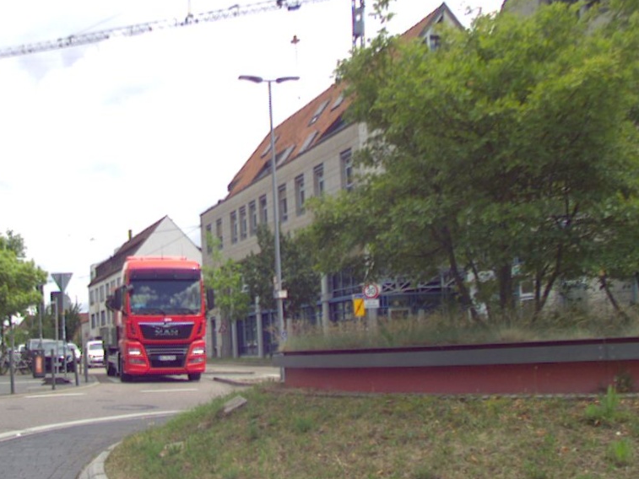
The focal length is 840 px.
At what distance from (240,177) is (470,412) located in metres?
57.8

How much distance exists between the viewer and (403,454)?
6.03m

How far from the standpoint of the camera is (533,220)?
23.9ft

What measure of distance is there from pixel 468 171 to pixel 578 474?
3419 millimetres

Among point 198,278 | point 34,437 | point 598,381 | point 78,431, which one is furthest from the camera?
point 198,278

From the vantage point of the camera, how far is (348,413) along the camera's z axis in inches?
282

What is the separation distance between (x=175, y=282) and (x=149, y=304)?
1.12m

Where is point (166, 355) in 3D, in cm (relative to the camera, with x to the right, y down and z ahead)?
(-448, 331, 2431)

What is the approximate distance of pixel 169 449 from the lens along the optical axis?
791 cm

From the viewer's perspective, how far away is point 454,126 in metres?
7.18

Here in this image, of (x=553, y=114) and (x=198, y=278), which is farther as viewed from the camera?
(x=198, y=278)

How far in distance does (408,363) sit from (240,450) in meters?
1.61

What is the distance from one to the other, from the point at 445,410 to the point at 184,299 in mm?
19815

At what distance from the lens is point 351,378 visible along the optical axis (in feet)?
26.6

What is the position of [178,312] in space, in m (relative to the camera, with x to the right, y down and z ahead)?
(-4.20, 2.08, 24.74)

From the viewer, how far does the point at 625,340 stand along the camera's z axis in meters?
6.88

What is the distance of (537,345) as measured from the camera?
22.9ft

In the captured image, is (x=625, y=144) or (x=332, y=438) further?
(x=625, y=144)

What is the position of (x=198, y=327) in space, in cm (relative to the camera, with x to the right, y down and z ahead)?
(-362, 255, 2494)

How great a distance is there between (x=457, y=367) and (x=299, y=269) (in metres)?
31.8

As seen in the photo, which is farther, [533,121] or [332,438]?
[533,121]

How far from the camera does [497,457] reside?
18.7 feet

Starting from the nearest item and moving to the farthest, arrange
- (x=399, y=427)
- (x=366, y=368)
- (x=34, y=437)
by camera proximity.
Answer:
(x=399, y=427) → (x=366, y=368) → (x=34, y=437)
